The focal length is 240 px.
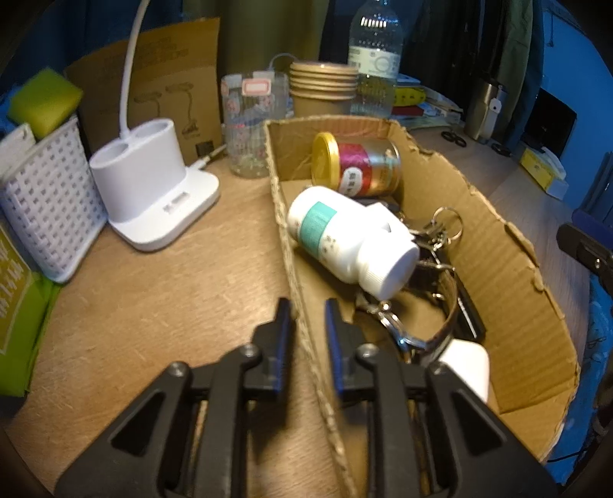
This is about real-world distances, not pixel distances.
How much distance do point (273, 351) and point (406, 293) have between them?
0.101m

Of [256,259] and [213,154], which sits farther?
[213,154]

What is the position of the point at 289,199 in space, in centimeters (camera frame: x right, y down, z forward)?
(-1.3, -4.1, 20.4)

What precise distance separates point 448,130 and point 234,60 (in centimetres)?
45.6

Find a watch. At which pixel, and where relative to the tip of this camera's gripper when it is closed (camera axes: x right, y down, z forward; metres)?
(421, 330), offset (0.072, 0.017, -0.004)

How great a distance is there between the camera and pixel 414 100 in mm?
367

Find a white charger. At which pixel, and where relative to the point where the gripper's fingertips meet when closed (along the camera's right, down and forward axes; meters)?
[467,364], offset (0.084, 0.026, -0.042)

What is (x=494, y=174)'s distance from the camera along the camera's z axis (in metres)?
0.300

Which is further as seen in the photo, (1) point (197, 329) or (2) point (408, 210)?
(2) point (408, 210)

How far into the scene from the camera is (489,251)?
11.3cm

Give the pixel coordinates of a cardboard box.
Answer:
[509, 276]

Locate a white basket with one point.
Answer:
(42, 199)

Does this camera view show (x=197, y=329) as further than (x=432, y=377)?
Yes

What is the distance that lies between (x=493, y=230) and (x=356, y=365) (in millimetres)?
115

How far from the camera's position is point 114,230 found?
0.162 metres

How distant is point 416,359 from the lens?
8.5 cm

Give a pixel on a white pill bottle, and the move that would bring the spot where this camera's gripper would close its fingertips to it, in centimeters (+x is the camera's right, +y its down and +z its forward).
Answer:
(345,241), offset (2.0, -3.7, -1.6)

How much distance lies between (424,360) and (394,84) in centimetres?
27.9

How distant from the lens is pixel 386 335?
0.094m

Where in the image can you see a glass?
[249,123]

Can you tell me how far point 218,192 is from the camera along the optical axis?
0.660 ft

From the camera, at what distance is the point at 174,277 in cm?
14.9

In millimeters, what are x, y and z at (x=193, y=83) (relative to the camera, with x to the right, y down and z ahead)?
(-114, -167, 179)
